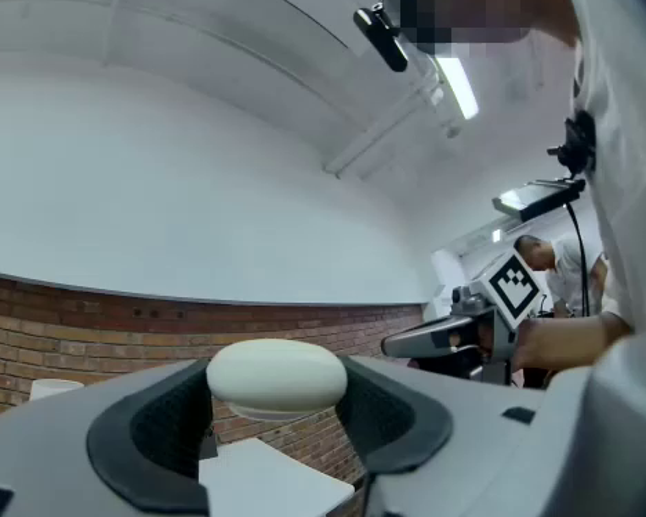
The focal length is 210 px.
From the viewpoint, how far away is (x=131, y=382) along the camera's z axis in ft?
0.152

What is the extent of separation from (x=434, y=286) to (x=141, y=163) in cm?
366.3

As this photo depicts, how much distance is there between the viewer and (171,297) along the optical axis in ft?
2.172

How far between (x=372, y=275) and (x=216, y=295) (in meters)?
1.459

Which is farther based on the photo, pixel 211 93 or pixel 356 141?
pixel 356 141

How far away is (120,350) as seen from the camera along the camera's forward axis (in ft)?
1.689

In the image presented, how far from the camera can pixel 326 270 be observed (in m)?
1.454

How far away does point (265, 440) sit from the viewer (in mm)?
807

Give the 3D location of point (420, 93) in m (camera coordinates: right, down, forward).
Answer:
(0.887, -1.398, 1.511)

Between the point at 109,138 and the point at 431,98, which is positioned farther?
the point at 431,98

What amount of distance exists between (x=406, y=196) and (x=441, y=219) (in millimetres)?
681

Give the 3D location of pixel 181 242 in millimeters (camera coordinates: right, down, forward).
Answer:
(-598, -74, 758)

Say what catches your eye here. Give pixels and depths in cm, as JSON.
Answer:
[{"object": "soap bar", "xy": [278, 375], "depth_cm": 6.9}]

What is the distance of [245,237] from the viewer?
3.388 feet

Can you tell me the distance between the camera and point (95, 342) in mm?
451

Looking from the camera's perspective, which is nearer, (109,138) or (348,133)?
(109,138)

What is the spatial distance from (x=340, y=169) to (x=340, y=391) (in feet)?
7.473

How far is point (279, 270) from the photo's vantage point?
3.708 ft
